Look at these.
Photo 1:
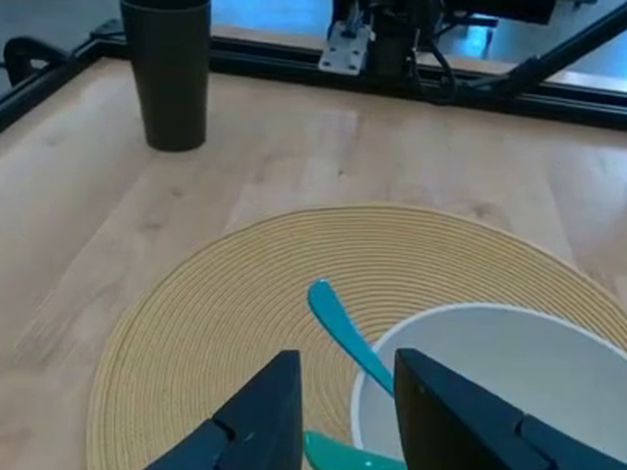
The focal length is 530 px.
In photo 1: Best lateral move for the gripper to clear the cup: right.
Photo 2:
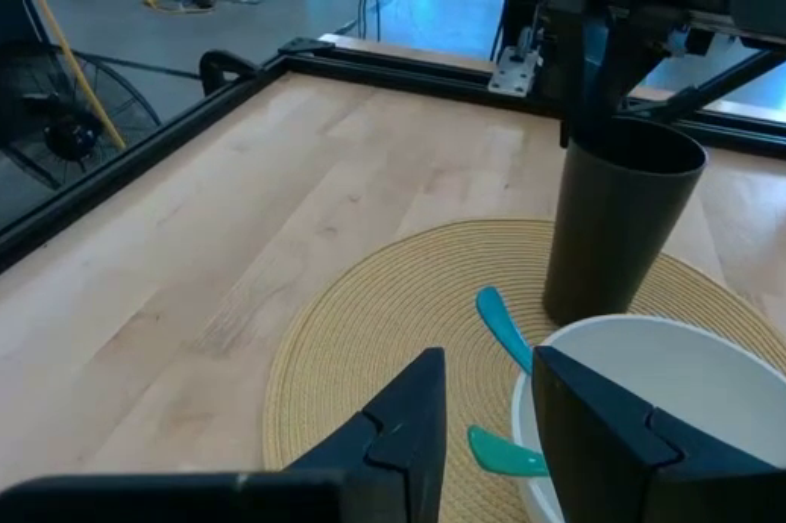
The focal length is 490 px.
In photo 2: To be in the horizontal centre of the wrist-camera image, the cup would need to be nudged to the left.
